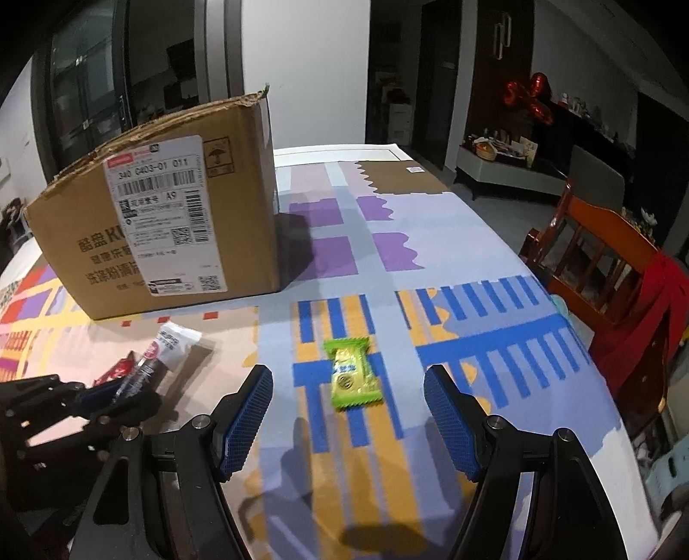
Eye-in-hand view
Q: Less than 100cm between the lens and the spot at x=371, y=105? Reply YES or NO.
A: NO
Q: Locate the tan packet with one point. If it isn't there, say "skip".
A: skip
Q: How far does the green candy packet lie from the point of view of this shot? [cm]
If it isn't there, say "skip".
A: ~15.8cm
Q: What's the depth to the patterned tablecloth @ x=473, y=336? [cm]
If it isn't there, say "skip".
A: ~18.9cm
